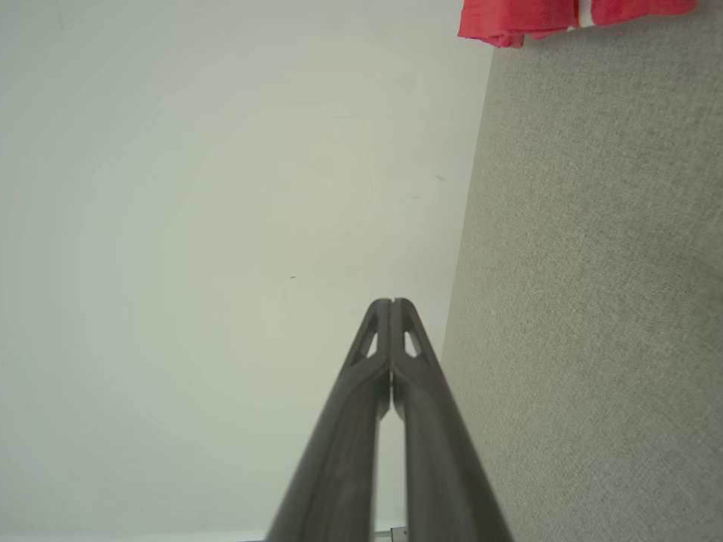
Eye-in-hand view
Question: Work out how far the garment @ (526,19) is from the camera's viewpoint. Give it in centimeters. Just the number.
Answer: 12.6

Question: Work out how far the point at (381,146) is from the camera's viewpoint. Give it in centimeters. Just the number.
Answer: 51.0

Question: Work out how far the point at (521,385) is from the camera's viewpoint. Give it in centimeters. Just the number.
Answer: 25.3

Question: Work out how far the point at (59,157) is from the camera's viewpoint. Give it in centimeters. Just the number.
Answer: 49.9

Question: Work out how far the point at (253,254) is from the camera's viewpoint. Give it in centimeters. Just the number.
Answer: 57.1

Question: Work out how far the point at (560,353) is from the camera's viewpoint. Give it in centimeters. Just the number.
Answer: 20.3

